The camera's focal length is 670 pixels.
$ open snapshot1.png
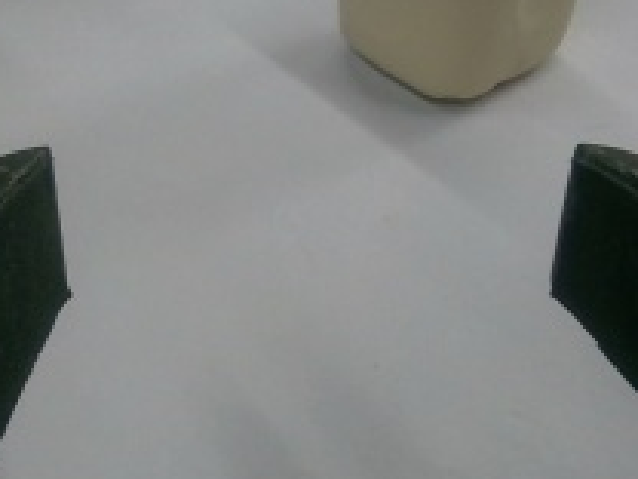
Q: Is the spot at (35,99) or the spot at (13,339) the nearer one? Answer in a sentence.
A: In the comparison between the spot at (35,99) and the spot at (13,339), the closer to the camera is the spot at (13,339).
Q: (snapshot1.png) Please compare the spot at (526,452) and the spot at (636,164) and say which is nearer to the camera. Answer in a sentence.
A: The nearer to the camera, of the spot at (526,452) and the spot at (636,164), is the spot at (636,164).
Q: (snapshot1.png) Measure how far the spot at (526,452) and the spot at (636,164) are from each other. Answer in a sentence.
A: The spot at (636,164) lies at a distance from the spot at (526,452) of about 113 millimetres.
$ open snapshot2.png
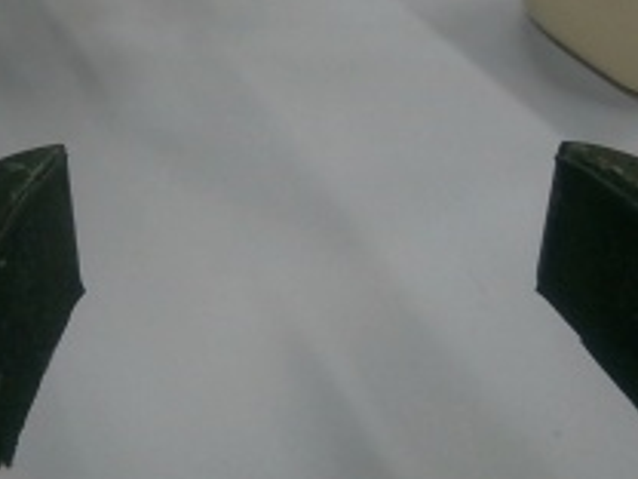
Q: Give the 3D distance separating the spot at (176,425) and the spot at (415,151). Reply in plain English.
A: Straight-line distance, the spot at (176,425) to the spot at (415,151): 121 millimetres.
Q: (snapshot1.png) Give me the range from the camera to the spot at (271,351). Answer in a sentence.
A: The spot at (271,351) has a depth from the camera of 205 millimetres.
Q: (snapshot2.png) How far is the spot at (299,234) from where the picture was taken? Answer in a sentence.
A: Seen from the camera, the spot at (299,234) lies at a depth of 220 millimetres.
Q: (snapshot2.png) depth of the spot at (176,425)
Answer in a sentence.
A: The spot at (176,425) lies at roughly 185 millimetres from the camera.
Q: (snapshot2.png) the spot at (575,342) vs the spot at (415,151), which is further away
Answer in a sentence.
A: In terms of distance to the camera, between the spot at (575,342) and the spot at (415,151) the larger belongs to the spot at (415,151).
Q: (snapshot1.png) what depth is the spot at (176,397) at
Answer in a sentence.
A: As far as I can tell, the spot at (176,397) is 195 millimetres from the camera.
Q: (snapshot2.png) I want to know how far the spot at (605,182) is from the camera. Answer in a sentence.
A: The picture puts the spot at (605,182) at a depth of 91 millimetres.
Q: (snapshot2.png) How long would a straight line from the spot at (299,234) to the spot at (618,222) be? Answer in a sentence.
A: The 3D distance between the spot at (299,234) and the spot at (618,222) comes to 138 millimetres.
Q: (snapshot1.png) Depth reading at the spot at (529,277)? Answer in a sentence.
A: The spot at (529,277) sits 223 millimetres from the camera.
